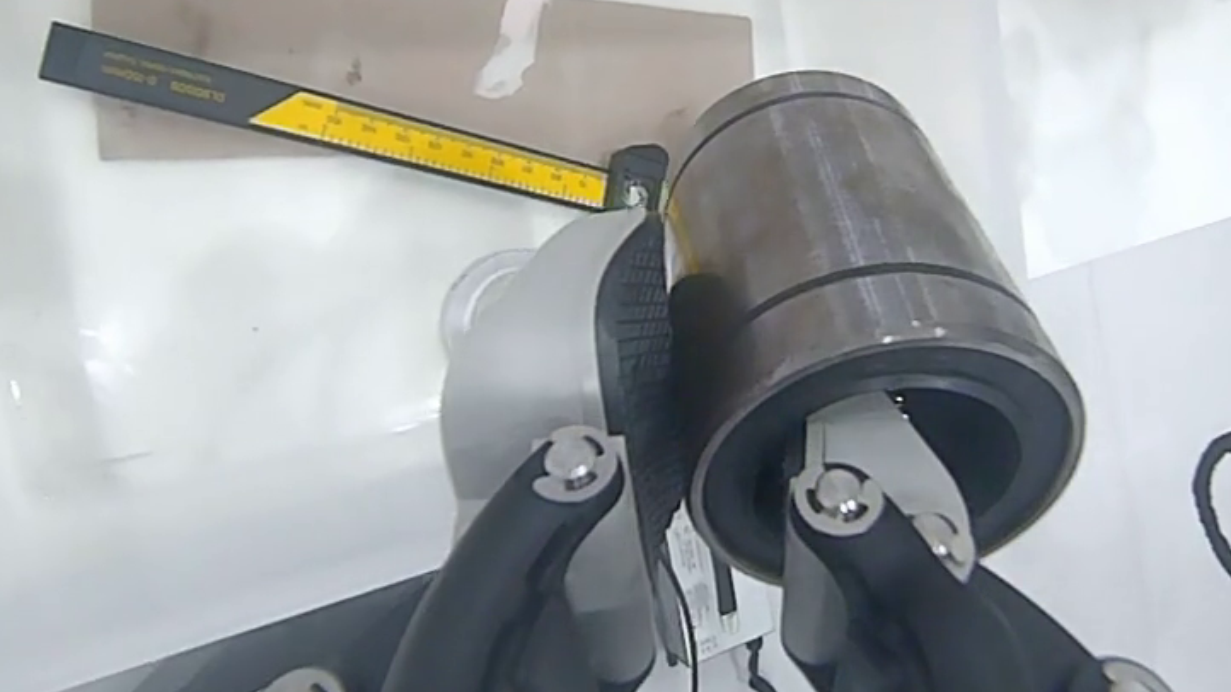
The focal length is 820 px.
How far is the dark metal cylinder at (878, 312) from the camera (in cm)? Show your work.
Actual size ≈ 5.0 cm
Opposite edges: (672, 344), (1020, 291)
Size in pixels = √((1020 − 672)² + (344 − 291)²) = 352 px
Depth = focal length × actual size / size in pixels = 820 × 5.0 / 352 = 11.6 cm
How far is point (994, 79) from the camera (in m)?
0.26
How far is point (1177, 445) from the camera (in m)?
1.63
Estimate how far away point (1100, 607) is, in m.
1.50
